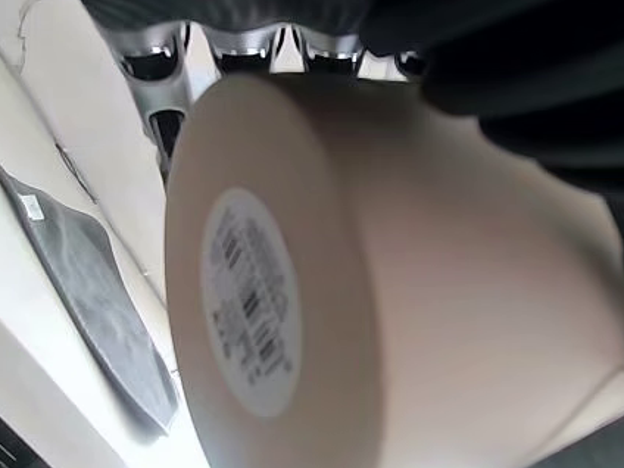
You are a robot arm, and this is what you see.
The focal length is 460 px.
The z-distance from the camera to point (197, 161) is 113 mm.
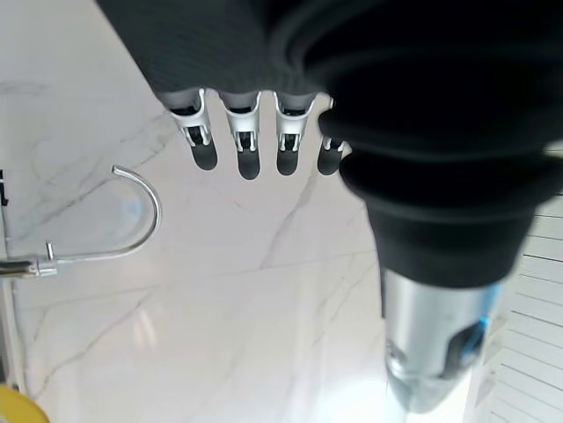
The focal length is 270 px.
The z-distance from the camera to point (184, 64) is 84 mm.
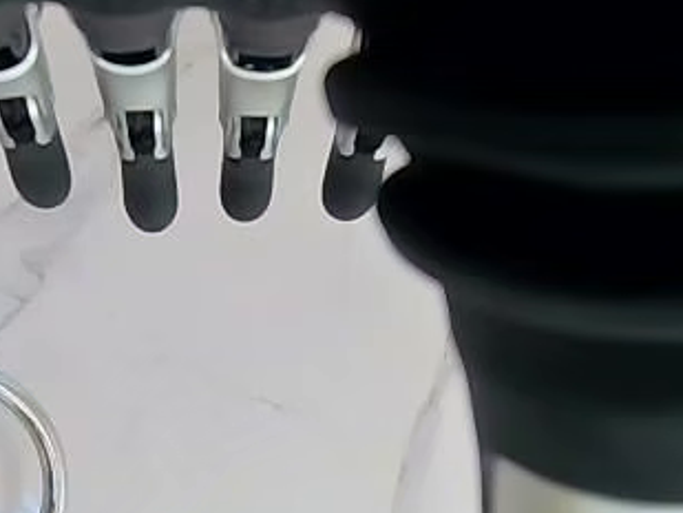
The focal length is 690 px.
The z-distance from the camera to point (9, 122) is 141 mm.
